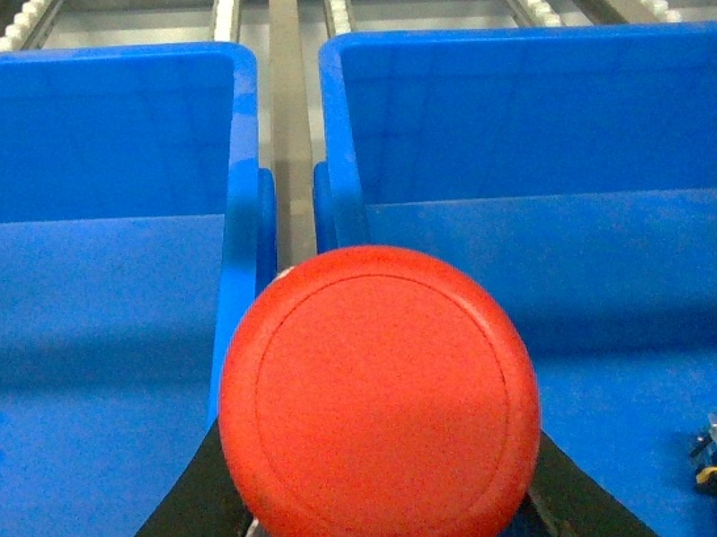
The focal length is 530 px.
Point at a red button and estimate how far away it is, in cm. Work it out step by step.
Location: (378, 391)
Endpoints: (219, 391), (537, 391)
Size in pixels = 537 − 219 = 318 px
Real size ≈ 3.8 cm
Distance from the camera = focal length × real size / size in pixels = 530 × 3.8 / 318 = 6.3 cm
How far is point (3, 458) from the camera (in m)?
0.334
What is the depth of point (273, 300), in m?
0.066
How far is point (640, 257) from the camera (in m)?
0.436
